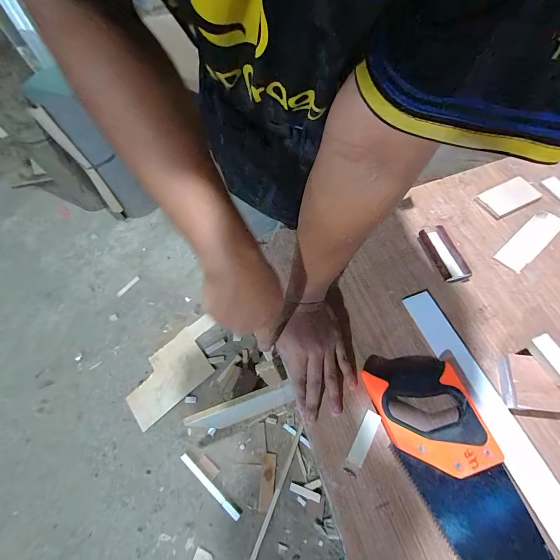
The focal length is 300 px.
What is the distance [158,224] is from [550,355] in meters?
1.517

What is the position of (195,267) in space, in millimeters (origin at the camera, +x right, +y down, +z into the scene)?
(-395, -58, 1395)

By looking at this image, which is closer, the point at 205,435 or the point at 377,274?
the point at 377,274

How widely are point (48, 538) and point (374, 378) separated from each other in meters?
1.274

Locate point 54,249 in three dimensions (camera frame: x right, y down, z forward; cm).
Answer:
(-116.1, -15.9, 153.7)

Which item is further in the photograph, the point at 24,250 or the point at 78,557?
the point at 24,250

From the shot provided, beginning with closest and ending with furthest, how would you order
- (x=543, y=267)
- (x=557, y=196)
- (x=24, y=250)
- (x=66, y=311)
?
1. (x=543, y=267)
2. (x=557, y=196)
3. (x=66, y=311)
4. (x=24, y=250)

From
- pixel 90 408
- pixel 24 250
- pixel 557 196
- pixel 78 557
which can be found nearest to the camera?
pixel 557 196

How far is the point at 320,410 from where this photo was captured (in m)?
0.403

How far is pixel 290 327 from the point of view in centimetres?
39.9

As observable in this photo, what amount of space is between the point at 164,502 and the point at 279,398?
49.6cm

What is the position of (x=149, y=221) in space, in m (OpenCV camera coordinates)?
(-0.656, -0.294, 1.506)

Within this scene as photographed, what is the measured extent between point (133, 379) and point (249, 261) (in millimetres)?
1148

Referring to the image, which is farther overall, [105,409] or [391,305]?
[105,409]

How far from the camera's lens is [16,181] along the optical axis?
5.679 ft

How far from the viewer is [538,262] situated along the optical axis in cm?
46.9

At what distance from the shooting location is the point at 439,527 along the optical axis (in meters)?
0.336

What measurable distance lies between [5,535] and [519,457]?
4.909 ft

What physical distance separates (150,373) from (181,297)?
0.339 metres

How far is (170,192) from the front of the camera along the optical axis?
0.810 ft

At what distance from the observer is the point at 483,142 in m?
0.181

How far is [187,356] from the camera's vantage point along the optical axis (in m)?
1.206

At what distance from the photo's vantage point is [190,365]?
3.896 ft
